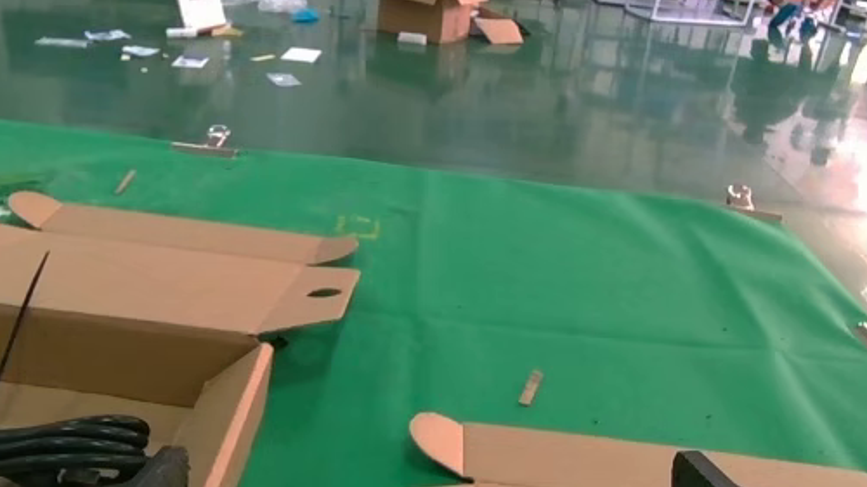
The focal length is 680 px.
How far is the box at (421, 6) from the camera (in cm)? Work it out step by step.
True span ≈ 55.0 cm
Endpoints: (378, 2), (470, 12)
Apparent span = sqrt((470 - 378)^2 + (12 - 2)^2) = 93 px
Distance from the camera = focal length * true span / apparent span = 680 * 55.0 / 93 = 402.2 cm
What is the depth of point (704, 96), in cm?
376.1
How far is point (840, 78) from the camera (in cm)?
408.8
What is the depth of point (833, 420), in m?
0.43
